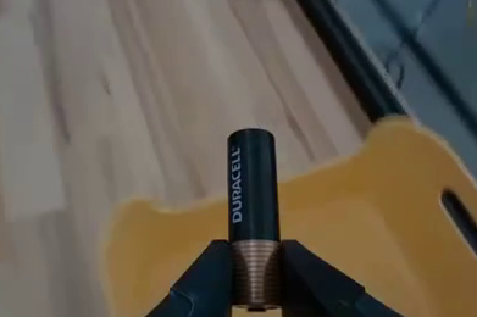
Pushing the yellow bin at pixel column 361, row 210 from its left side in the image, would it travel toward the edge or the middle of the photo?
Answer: the edge
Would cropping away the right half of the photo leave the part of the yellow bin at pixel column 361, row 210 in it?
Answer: no
